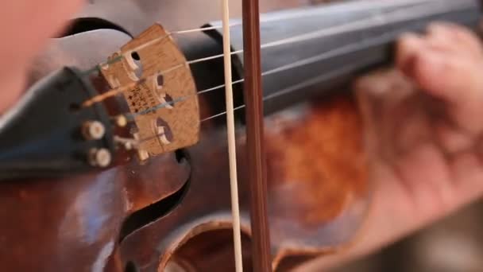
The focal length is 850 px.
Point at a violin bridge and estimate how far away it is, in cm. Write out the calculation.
Pixel: (156, 92)
Edges: (140, 35), (173, 149)
Apparent span = √((173 - 140)² + (149 - 35)²) = 119 px
Physical span ≈ 4.0 cm
Distance from the camera = focal length · physical span / apparent span = 850 · 4.0 / 119 = 28.6 cm
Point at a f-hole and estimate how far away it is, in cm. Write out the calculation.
Pixel: (155, 207)
Edges: (119, 242), (190, 178)
Apparent span = √((190 - 119)² + (242 - 178)²) = 96 px
Physical span ≈ 3.3 cm
Distance from the camera = focal length · physical span / apparent span = 850 · 3.3 / 96 = 29.2 cm
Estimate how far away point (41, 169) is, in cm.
26.1
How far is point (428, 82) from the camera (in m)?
0.420
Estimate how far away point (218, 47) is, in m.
0.320
